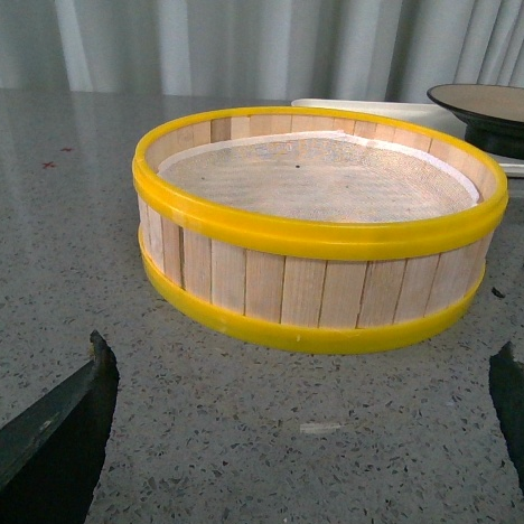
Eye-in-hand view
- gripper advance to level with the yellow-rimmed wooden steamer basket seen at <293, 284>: 89 millimeters.
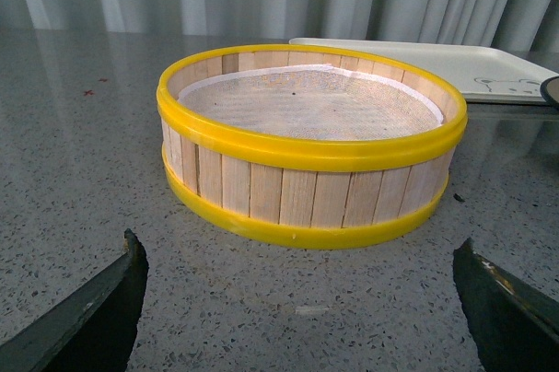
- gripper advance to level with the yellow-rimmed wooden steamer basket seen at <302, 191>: 87 millimeters.
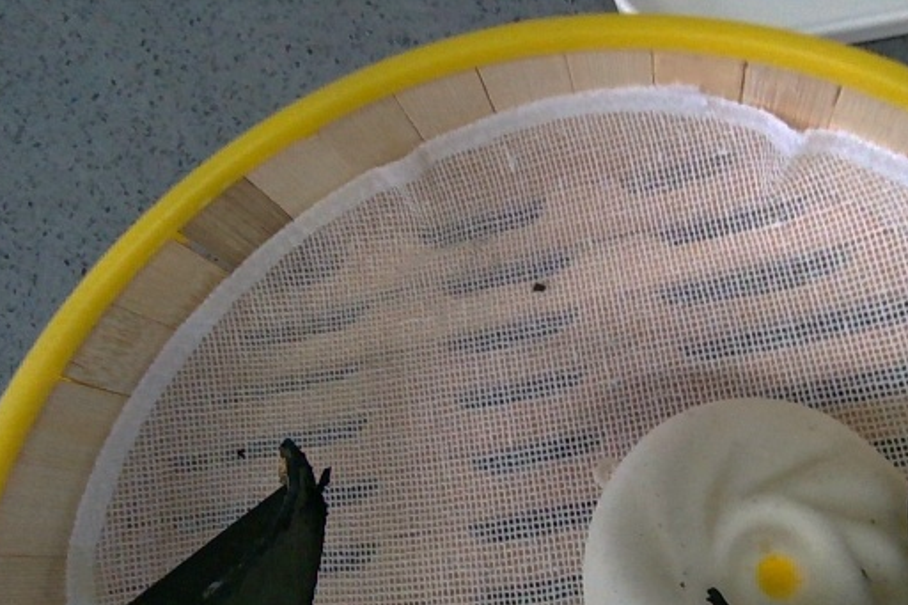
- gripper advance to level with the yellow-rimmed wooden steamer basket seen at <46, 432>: 28 millimeters.
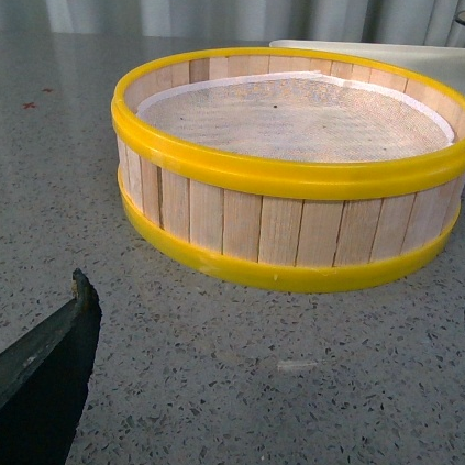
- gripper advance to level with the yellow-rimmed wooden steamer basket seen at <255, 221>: 88 millimeters.
